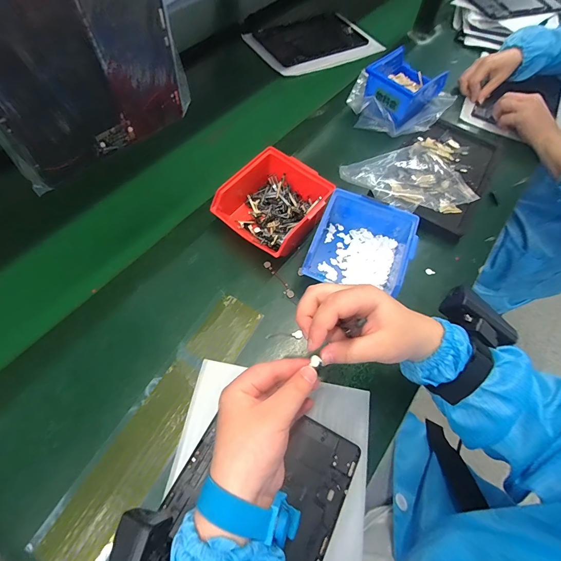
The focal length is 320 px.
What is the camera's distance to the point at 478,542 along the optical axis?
0.822 feet

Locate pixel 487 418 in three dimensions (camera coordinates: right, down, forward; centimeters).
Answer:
(18.5, 12.4, 28.4)

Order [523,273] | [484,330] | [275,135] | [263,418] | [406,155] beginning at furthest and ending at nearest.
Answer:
[523,273] → [275,135] → [406,155] → [484,330] → [263,418]

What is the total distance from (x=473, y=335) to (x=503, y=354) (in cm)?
3.1

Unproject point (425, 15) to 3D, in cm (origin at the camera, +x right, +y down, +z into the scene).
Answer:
(34.1, -62.6, 74.6)

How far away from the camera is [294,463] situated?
1.091 feet

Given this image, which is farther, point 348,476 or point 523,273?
point 523,273

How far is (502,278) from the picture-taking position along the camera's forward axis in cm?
75.2

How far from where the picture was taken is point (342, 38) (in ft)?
2.440

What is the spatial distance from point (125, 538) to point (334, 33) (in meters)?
0.963

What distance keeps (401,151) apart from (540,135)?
0.805 feet

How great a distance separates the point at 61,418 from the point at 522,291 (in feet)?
3.057

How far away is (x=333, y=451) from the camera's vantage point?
33.9 cm

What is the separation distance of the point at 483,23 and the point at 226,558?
1.066 meters

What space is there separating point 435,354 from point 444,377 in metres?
0.022

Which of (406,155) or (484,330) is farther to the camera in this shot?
(406,155)

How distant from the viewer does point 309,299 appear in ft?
0.912

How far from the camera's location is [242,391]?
25.0 centimetres

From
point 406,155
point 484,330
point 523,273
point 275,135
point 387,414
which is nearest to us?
point 484,330

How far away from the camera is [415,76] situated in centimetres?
63.1

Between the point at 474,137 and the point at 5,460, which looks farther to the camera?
the point at 474,137

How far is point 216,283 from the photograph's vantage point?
0.433 metres

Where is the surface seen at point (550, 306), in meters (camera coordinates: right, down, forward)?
(0.980, 0.094, 1.148)
